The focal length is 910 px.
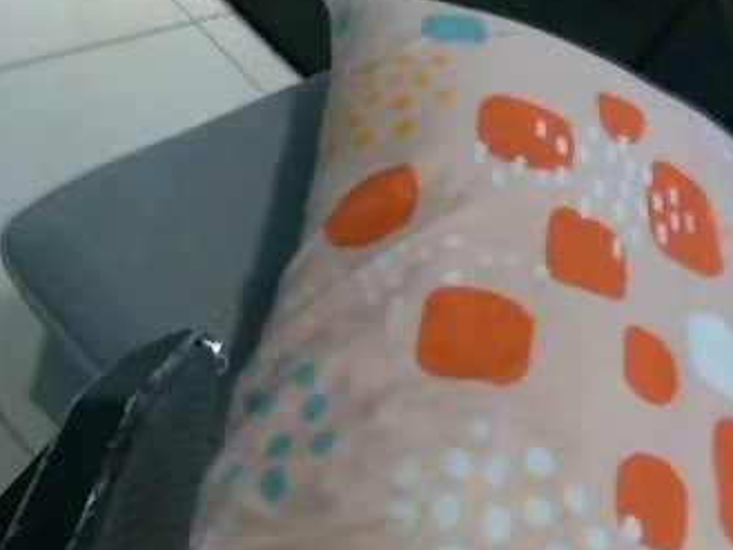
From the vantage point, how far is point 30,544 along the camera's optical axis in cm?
7.5

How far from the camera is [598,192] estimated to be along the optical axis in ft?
1.645

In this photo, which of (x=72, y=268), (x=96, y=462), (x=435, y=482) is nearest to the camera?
(x=96, y=462)

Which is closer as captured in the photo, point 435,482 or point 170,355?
point 170,355

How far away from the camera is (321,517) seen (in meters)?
0.352

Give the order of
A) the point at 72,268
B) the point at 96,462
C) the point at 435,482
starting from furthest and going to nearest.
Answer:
the point at 72,268
the point at 435,482
the point at 96,462

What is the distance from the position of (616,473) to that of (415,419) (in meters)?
0.087

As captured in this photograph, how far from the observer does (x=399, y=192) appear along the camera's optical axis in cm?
48.8

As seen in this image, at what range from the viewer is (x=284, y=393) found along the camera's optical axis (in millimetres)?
407

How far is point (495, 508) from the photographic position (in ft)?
1.143

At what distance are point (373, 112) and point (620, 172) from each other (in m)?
0.155

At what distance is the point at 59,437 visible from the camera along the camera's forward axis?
0.290 feet

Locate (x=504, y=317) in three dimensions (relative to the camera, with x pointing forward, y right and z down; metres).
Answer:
(0.418, 0.064, 0.020)

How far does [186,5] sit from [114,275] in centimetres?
91.2

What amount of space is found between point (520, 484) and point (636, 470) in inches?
2.24

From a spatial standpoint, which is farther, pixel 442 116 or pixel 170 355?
pixel 442 116

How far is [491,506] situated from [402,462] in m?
0.039

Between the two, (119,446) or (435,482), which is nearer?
(119,446)

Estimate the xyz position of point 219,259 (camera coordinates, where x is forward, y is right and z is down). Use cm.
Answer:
(56.9, -9.0, -1.0)

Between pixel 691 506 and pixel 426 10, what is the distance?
40.1 centimetres

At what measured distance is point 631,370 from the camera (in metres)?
0.414

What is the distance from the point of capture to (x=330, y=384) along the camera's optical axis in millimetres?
399

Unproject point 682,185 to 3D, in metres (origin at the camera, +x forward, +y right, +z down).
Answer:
(0.557, 0.199, -0.056)
